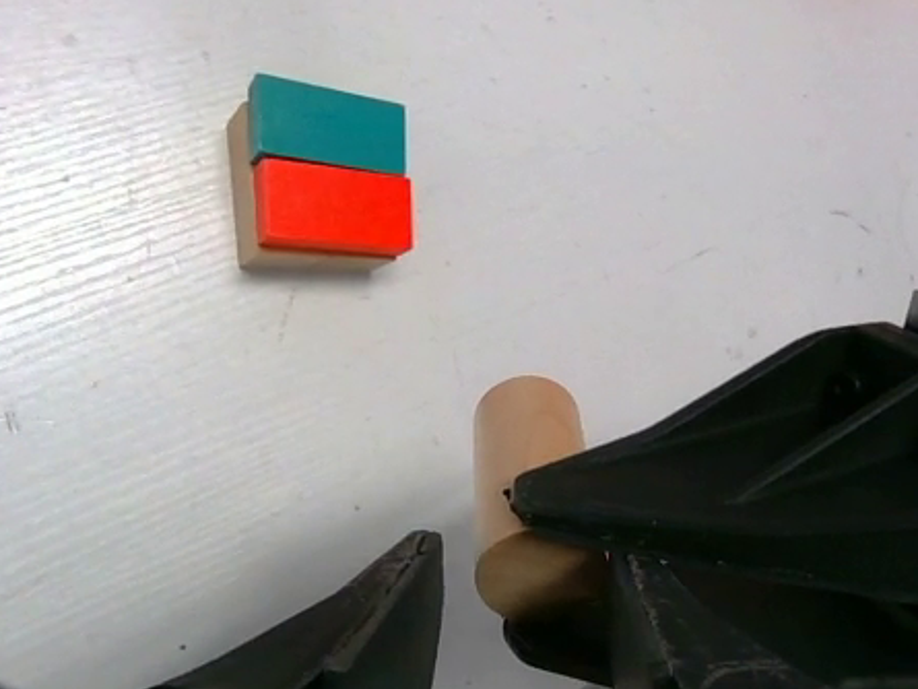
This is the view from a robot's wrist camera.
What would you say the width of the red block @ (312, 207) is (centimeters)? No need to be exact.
approximately 3 centimeters

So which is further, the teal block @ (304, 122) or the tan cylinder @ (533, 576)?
the teal block

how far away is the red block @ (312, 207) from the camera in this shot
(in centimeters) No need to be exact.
approximately 26 centimeters

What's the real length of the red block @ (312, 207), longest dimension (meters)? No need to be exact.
approximately 0.05 meters

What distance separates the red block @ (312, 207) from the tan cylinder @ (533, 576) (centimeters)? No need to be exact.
approximately 17 centimeters

